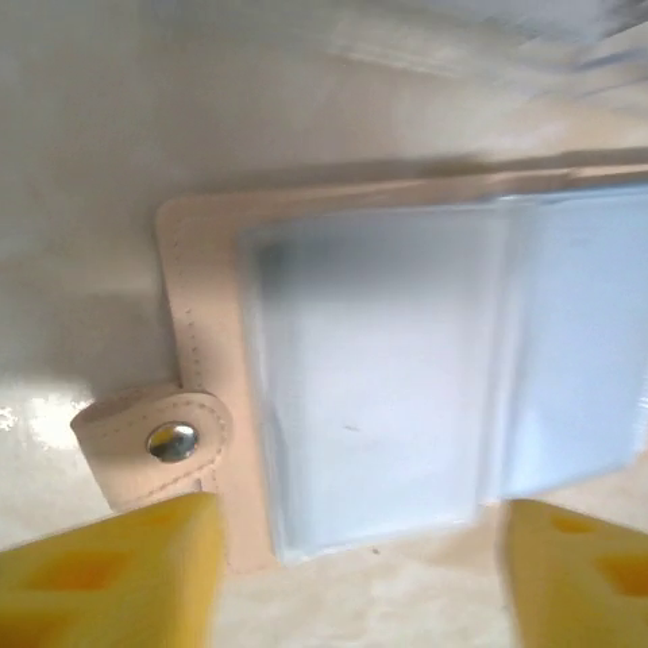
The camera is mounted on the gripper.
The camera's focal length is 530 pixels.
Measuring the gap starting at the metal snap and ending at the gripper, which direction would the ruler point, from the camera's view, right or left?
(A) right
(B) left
(A)

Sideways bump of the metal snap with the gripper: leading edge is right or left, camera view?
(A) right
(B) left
(B)

